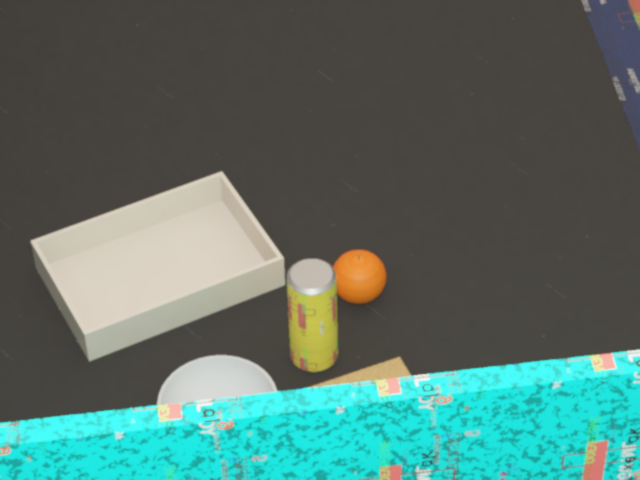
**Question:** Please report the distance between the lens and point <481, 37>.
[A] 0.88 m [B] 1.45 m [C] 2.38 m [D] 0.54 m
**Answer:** [C]

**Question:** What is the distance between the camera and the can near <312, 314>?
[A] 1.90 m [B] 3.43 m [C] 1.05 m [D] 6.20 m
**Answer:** [A]

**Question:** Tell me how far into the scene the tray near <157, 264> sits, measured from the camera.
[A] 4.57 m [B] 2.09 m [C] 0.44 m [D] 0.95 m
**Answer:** [B]

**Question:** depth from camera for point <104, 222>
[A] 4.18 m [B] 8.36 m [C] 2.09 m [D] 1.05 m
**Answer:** [C]

